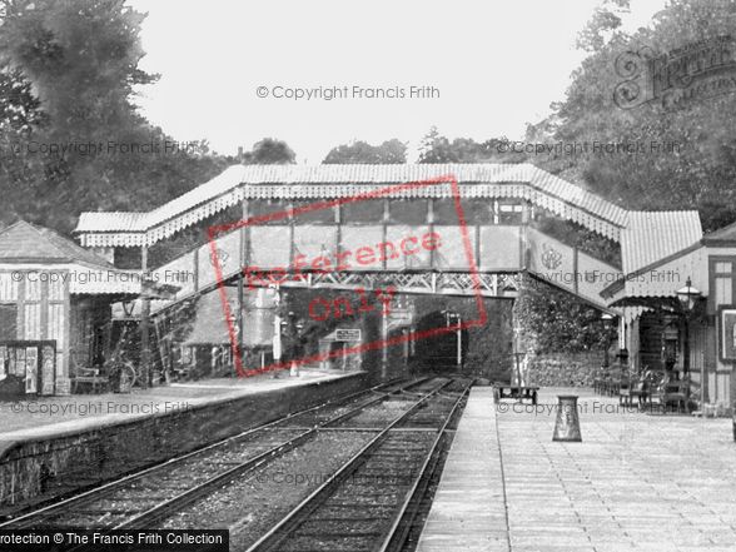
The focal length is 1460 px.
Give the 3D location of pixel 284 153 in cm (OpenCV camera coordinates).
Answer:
(-401, -591, 7039)

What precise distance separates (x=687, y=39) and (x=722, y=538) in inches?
1652

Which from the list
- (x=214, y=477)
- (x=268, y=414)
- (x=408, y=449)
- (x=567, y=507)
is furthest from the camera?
(x=268, y=414)

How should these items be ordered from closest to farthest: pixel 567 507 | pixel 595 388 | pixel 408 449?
pixel 567 507 < pixel 408 449 < pixel 595 388

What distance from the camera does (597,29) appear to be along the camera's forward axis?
6331cm

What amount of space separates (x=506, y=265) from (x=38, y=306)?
52.2 ft

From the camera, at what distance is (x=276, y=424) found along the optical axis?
28945 millimetres

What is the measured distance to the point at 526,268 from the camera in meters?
42.8

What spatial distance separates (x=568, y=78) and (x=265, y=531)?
50886 mm

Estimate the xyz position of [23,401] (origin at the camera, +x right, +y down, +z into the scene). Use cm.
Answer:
(-652, 237, 2756)

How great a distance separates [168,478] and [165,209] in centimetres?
2516

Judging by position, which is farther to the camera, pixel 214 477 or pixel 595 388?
pixel 595 388

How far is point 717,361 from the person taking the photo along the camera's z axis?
26501mm

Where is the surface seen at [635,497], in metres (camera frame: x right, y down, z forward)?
(2.62, 2.17, 14.36)

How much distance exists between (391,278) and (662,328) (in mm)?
10851

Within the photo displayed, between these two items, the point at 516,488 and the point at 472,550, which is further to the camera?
the point at 516,488

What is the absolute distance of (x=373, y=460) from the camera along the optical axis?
20.9m

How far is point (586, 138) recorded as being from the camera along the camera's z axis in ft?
176

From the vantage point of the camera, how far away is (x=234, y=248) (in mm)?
43135

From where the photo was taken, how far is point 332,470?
19.4m

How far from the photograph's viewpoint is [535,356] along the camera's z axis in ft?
153

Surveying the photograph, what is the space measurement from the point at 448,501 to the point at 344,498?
7.27 ft

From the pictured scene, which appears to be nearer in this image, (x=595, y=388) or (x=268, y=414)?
(x=268, y=414)
